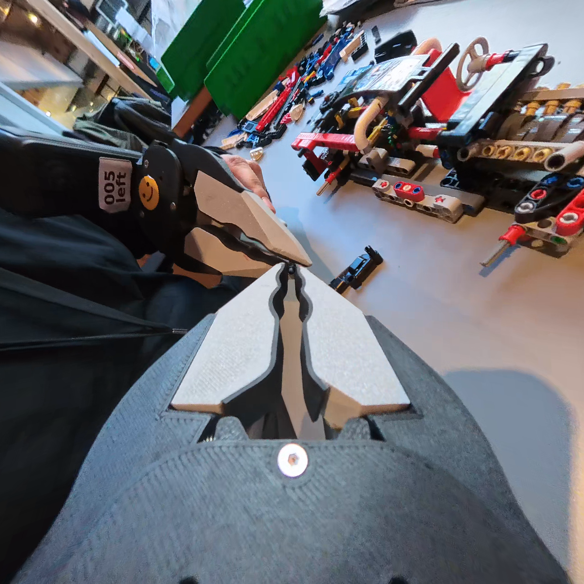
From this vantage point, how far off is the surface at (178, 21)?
approx. 63.7 cm

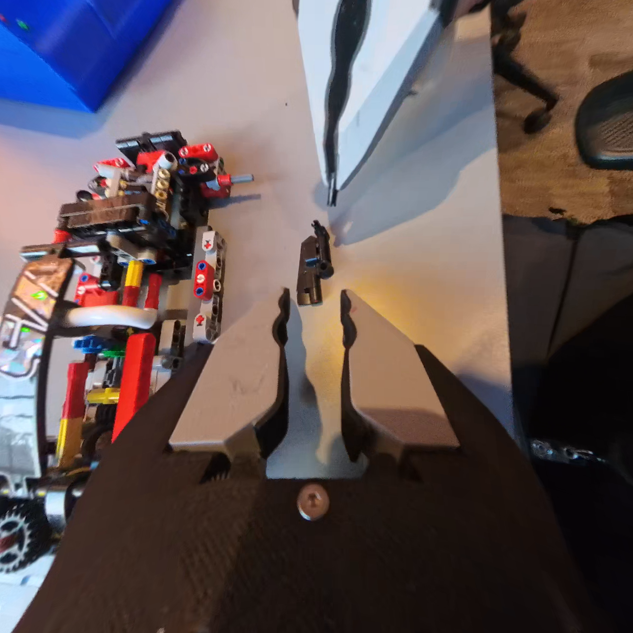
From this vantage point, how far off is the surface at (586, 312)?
approx. 21.1 cm

